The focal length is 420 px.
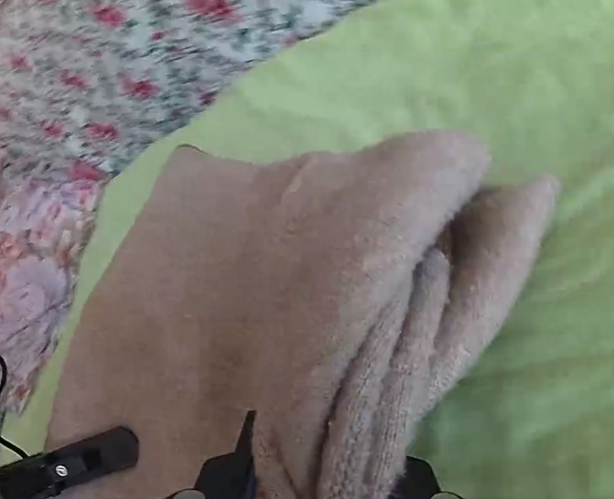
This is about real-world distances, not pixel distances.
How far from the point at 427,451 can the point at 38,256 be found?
673 millimetres

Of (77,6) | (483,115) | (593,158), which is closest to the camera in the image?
(593,158)

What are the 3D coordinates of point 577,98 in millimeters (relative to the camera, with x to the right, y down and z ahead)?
(132, -82, 170)

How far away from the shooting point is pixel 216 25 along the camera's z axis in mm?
375

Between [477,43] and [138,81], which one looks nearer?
[477,43]

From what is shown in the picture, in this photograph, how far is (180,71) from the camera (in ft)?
1.420

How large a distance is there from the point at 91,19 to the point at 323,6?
0.252m

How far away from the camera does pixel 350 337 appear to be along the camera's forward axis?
0.100 m

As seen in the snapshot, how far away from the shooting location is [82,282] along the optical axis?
575mm

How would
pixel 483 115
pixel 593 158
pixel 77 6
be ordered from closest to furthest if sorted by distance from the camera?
pixel 593 158
pixel 483 115
pixel 77 6

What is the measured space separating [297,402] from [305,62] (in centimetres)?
32.1

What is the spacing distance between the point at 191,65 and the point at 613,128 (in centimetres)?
40.8

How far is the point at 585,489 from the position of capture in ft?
0.312

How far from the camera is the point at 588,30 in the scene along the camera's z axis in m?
0.176

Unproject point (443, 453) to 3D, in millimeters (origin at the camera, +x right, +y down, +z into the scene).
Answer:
(53, 76, 141)

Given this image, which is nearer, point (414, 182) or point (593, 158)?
point (414, 182)

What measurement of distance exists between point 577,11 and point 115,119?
525mm

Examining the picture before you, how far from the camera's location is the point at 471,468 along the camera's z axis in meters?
0.129

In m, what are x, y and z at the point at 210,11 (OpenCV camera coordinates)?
(-0.093, -0.239, 0.362)

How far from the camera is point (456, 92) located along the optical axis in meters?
0.234

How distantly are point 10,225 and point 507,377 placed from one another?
0.759 m

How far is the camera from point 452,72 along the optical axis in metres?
0.240

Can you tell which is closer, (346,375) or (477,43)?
(346,375)
